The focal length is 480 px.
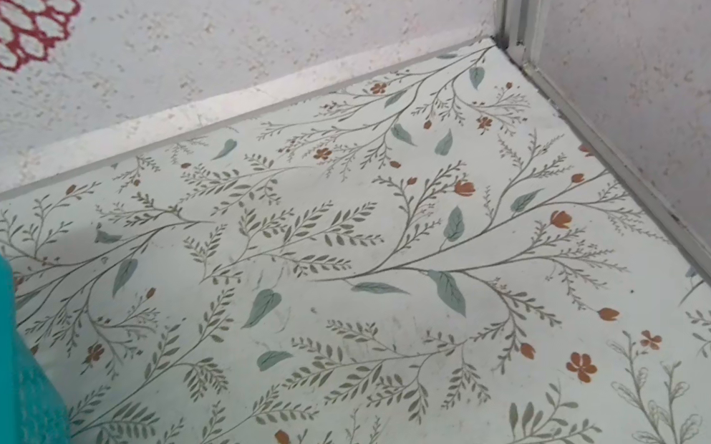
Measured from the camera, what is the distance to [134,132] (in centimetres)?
48.9

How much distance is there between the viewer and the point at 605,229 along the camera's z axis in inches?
13.02

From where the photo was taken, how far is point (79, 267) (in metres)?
0.388

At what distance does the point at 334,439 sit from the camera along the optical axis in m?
0.275

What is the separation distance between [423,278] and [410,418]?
0.300 ft

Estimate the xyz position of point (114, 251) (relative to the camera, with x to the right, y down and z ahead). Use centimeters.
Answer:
(-19.1, 2.3, 39.4)

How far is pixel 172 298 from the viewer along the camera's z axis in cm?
35.5

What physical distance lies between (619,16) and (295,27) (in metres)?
0.288

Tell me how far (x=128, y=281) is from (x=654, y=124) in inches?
17.08

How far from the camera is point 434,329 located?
1.004 ft

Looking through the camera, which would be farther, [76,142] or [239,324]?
[76,142]

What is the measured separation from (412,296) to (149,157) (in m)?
0.284

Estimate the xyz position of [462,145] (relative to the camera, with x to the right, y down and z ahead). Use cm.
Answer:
(9.1, -6.0, 40.4)

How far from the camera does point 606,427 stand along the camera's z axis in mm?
254

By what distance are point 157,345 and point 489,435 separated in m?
0.223

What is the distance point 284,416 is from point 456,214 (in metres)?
0.181

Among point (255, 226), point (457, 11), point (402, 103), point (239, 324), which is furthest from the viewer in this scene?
point (457, 11)

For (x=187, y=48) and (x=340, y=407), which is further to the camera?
(x=187, y=48)

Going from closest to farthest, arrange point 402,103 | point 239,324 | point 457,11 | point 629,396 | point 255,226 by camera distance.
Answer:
point 629,396, point 239,324, point 255,226, point 402,103, point 457,11

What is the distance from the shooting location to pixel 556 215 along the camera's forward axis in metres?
0.345

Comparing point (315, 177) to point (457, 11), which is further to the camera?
point (457, 11)

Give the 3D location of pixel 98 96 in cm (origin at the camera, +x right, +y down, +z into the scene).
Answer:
(-23.8, -10.9, 46.3)

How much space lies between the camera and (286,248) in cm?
36.7
